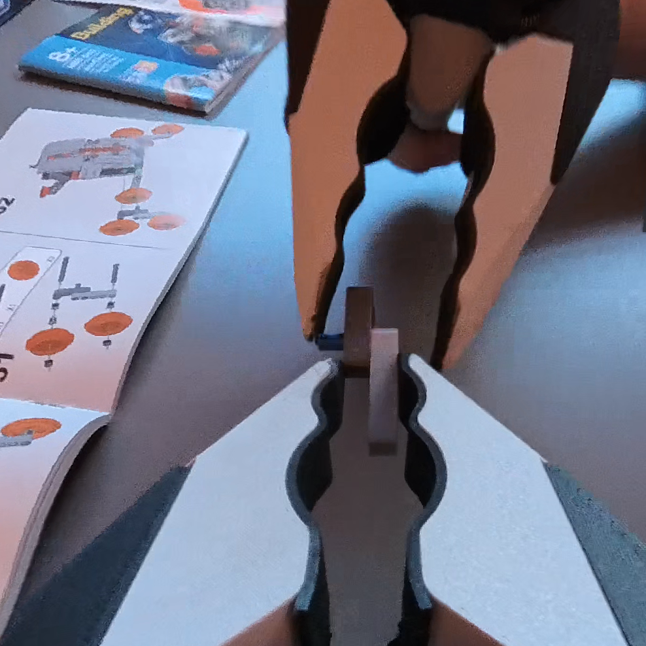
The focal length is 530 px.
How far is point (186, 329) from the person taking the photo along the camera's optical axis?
22.4 centimetres

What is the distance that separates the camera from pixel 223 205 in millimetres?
276

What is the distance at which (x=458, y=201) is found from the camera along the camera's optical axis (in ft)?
0.896

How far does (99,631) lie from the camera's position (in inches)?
2.55

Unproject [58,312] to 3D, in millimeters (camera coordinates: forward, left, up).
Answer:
(223, 103, 0)

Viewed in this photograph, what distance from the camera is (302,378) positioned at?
122mm

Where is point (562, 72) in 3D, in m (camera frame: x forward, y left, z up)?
(0.164, -0.072, 0.071)

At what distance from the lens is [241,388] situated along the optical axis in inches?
7.99

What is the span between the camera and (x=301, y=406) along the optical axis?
0.111 m

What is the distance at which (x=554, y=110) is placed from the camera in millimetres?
163

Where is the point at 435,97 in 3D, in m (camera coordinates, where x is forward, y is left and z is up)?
(0.208, -0.043, 0.080)

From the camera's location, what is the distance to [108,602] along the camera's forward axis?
0.069 m
